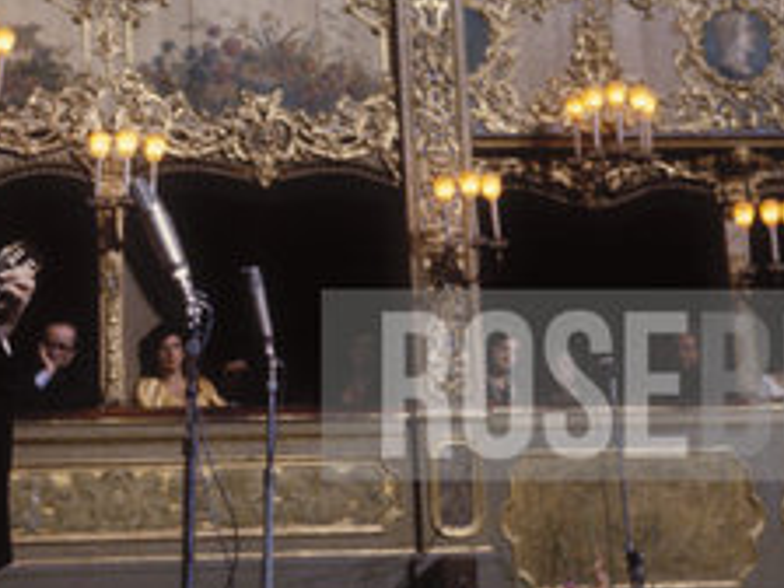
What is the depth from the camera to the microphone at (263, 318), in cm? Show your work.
Opposite edges: (255, 266), (271, 358)
True size parallel to the image plane ~ 33.6 cm
Size in pixels = sqrt((271 - 255)**2 + (358 - 266)**2) = 93 px
Focal length ~ 1440 px
Distance from the camera = focal length * true size / size in pixels = 1440 * 33.6 / 93 = 520.3 cm
